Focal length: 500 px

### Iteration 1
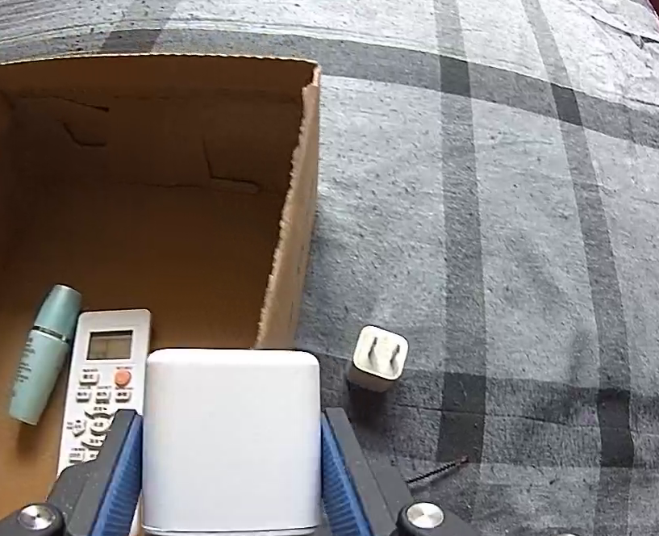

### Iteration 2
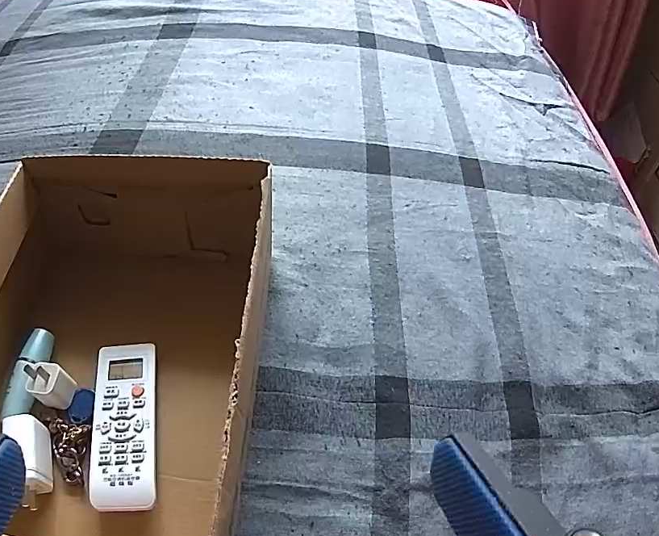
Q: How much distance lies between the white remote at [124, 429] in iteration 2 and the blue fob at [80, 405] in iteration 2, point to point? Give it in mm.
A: 53 mm
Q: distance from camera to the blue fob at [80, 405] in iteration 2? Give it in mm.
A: 340 mm
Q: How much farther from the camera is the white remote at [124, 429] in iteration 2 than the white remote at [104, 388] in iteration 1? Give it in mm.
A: 67 mm
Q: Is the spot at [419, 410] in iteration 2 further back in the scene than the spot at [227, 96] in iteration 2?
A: No
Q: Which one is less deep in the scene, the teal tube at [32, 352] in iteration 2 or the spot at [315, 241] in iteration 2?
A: The teal tube at [32, 352] in iteration 2
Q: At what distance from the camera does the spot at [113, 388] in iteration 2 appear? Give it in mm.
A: 339 mm
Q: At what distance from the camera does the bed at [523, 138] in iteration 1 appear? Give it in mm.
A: 397 mm
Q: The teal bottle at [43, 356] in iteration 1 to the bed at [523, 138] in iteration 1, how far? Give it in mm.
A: 400 mm
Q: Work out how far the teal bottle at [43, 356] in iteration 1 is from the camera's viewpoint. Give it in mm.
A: 251 mm
